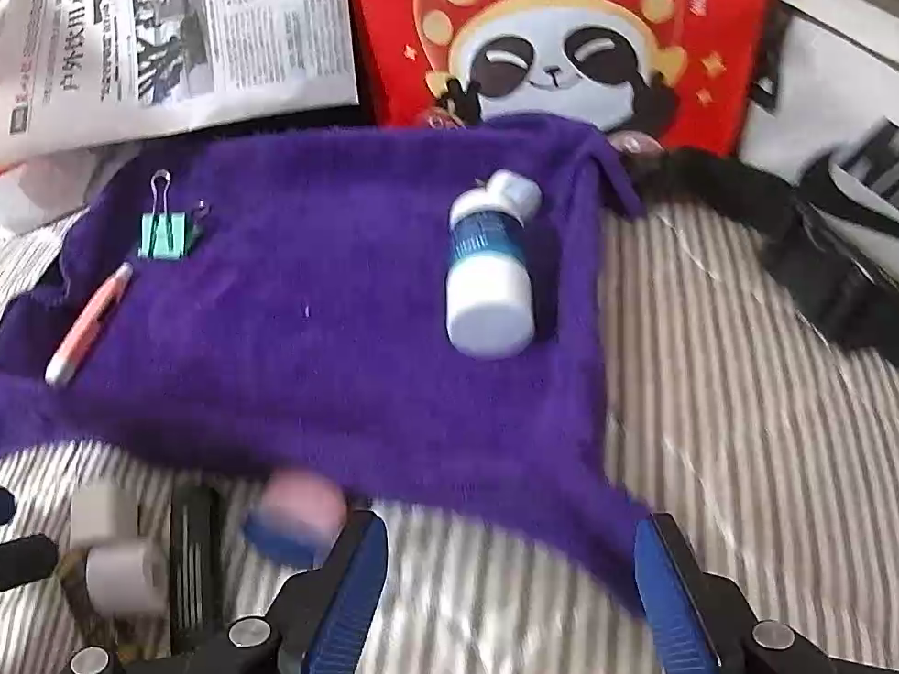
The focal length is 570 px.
estimated width of the blue-and-white Vaseline lotion bottle (millimeters)	32
direct distance the blue-and-white Vaseline lotion bottle seen at (491, 309)–the newspaper seen at (186, 0) (millimeters)	281
